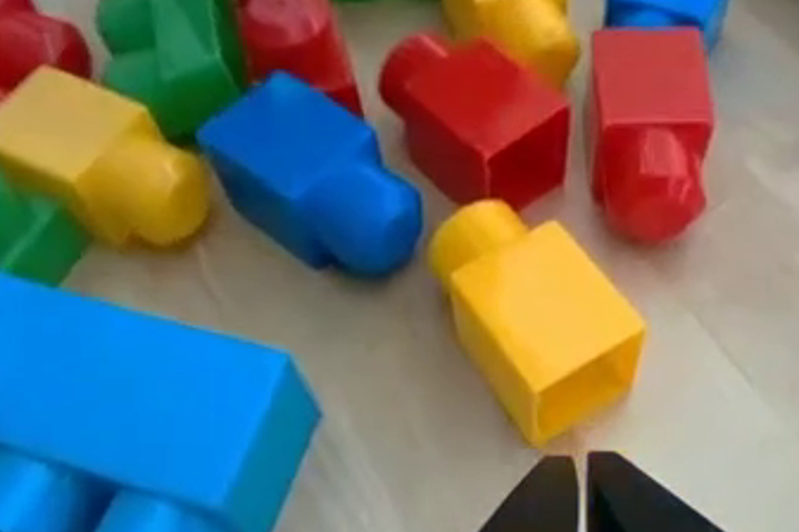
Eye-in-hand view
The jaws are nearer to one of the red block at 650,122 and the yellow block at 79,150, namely the red block.
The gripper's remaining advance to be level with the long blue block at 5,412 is 5.3 centimeters.
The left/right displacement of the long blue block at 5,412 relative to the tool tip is 11.8 centimeters to the left.
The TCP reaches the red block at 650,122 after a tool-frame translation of 2.8 centimeters to the right, 4.1 centimeters up and 11.6 centimeters forward.
